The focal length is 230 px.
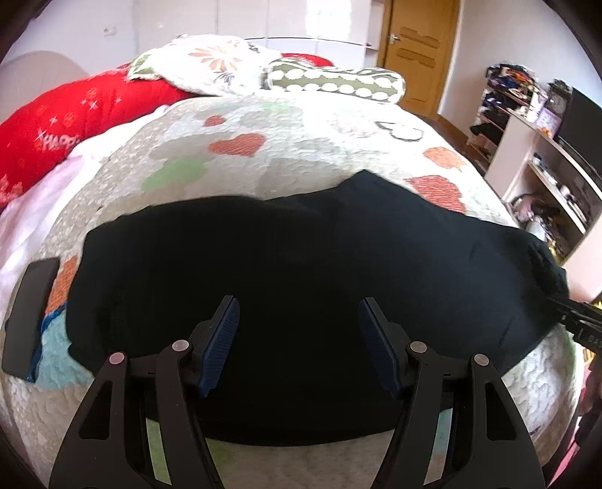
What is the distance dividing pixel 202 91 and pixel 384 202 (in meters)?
0.618

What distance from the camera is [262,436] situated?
97 millimetres

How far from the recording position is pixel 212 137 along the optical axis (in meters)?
0.346

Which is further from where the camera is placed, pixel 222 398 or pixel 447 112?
pixel 447 112

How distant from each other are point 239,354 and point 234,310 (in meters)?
0.033

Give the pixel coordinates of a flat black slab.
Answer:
[29, 316]

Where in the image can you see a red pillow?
[75, 124]

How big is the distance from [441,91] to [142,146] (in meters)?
3.339

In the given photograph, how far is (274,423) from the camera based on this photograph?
0.329 ft

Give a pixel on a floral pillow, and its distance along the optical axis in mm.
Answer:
(211, 63), 472 mm

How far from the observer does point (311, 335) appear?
130 millimetres

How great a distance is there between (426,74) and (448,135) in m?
0.867

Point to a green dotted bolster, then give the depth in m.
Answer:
[338,82], 0.536 m

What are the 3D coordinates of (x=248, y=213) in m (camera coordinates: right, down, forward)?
(-0.038, -0.024, 0.171)

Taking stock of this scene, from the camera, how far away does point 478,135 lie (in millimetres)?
1483

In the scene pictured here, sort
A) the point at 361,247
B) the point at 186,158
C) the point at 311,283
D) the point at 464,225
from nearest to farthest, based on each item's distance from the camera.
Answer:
the point at 311,283 → the point at 361,247 → the point at 464,225 → the point at 186,158

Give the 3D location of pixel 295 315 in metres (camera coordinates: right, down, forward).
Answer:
(-0.002, 0.041, 0.135)

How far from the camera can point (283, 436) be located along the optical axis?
9.8 cm

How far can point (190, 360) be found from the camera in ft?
0.225

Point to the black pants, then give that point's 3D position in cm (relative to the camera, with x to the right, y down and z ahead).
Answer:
[301, 263], at (0.2, 1.2, 15.5)

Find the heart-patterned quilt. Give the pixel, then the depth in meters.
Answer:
(263,169), 0.278 meters

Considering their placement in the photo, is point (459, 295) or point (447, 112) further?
point (447, 112)

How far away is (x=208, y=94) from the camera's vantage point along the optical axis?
1.735ft
